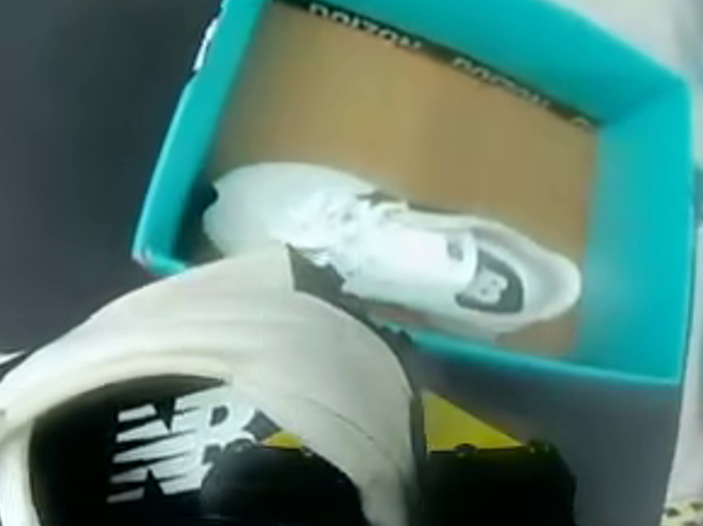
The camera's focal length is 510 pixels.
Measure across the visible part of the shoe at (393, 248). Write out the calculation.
Actual size ≈ 29.0 cm
Opposite edges: (216, 190), (568, 307)
Size in the image = √((568 − 216)² + (307 − 190)²) = 371 px
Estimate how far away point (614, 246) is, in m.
0.486
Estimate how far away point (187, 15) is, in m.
0.440
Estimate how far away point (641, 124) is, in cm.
49.2
